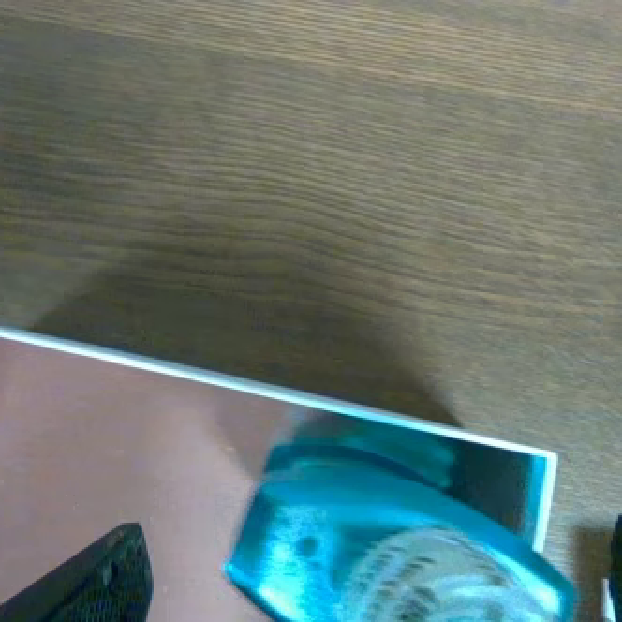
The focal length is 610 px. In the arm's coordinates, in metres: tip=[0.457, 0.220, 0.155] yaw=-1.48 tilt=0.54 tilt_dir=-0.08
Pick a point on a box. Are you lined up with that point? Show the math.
Box: pixel (12, 439)
Going straight down, the gripper lands at: (319, 457)
Gap right in the picture ≈ -0.126 m
Gap up in the picture ≈ 0.006 m
Picture right, in the arm's axes = (cos(yaw), sin(yaw)) = (cos(-1.48), sin(-1.48)) = (0.091, -0.996)
Picture up, in the arm's axes = (-sin(yaw), cos(yaw)) = (0.996, 0.091)
Move = gap right × picture right + gap up × picture up = -0.126 × (0.091, -0.996) + 0.006 × (0.996, 0.091) = (-0.005, 0.126) m
Target = tip + move = (0.457, 0.220) + (-0.005, 0.126) = (0.452, 0.346) m
Distance to move = √((-0.005)² + 0.126²) = 0.126 m
Lined up (within 0.02 m)? 0.126 ≥ 0.02, so no
